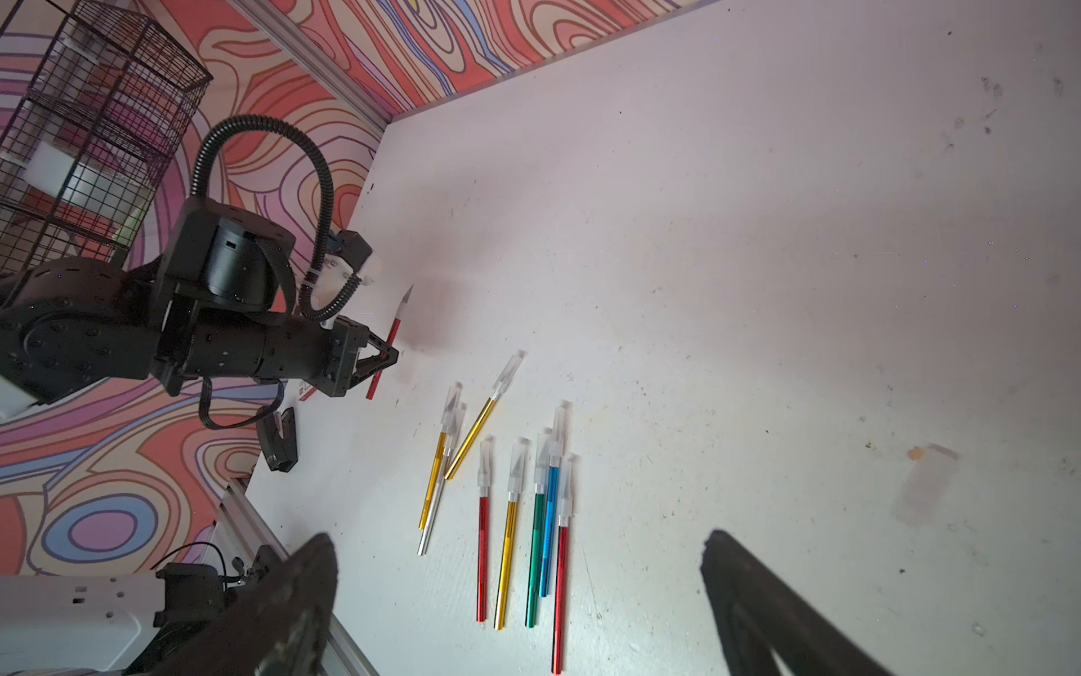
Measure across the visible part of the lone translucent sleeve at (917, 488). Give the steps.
Actual span: about 4.5 cm
Edges: (900, 521), (940, 445)
Apparent span = sqrt((940 - 900)^2 + (521 - 445)^2) = 86 px
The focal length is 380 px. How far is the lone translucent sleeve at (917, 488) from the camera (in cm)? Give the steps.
Depth = focal length * actual span / apparent span = 380 * 4.5 / 86 = 19.9 cm
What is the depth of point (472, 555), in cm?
35.9
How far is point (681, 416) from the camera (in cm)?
29.1
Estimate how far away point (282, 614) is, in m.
0.068
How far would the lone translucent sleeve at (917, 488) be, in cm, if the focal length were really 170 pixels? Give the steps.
Depth = focal length * actual span / apparent span = 170 * 4.5 / 86 = 8.9 cm
